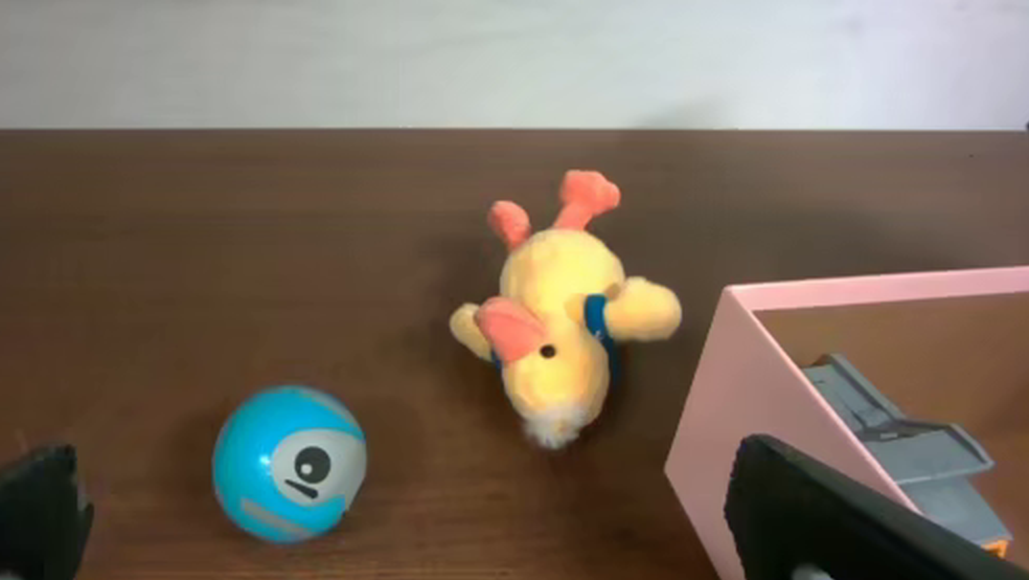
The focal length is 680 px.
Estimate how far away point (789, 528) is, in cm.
8.1
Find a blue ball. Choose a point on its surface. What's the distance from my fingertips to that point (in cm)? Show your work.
Where the fingertips would meet: at (408, 476), depth ≈ 9.5 cm
Blue ball: at (289, 455), depth ≈ 24.0 cm
Forward = object depth - fingertip depth = 24.0 - 9.5 = 14.5 cm
Right of the fingertips ≈ -4.3 cm
Down from the fingertips ≈ 4.4 cm
Straight-line distance = √(forward² + right² + down²) = √(14.5² + (-4.3)² + 4.4²) = 15.8 cm
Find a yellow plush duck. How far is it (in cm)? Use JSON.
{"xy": [567, 308], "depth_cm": 32.7}
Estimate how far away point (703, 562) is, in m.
0.266
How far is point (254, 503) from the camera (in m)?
0.240
